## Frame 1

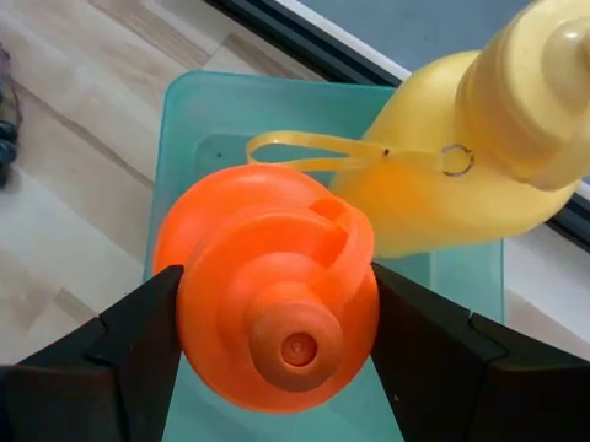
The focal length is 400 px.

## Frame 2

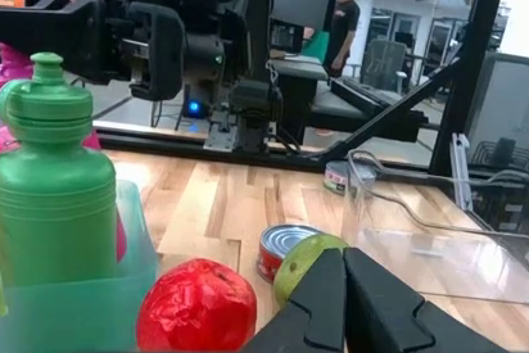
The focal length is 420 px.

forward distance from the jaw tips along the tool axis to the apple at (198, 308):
0.12 m.
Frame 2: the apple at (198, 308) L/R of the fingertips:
Left.
